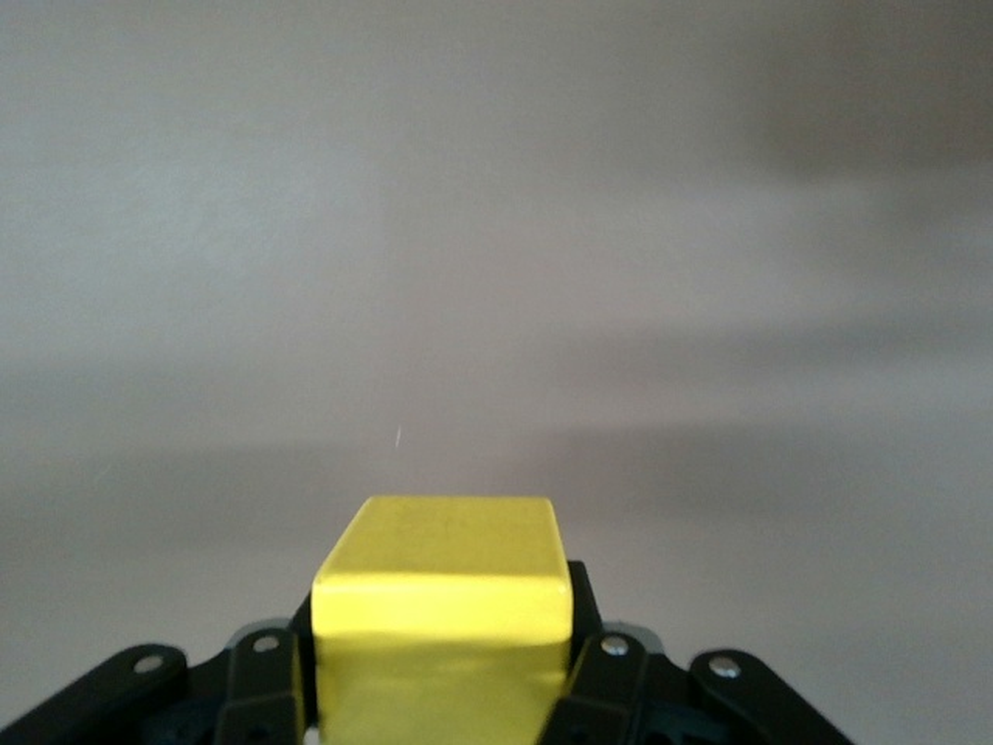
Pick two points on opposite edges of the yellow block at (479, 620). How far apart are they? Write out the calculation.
True size ~ 5.4 cm
Endpoints: (312, 620), (570, 620)
Size in pixels = 570 - 312 = 258 px
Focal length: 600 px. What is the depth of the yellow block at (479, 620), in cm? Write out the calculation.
Depth = focal length * true size / size in pixels = 600 * 5.4 / 258 = 12.6 cm
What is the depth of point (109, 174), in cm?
31.5
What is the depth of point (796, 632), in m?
0.37
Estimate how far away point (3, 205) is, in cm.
31.8
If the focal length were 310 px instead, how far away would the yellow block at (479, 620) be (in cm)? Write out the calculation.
Depth = focal length * true size / size in pixels = 310 * 5.4 / 258 = 6.5 cm
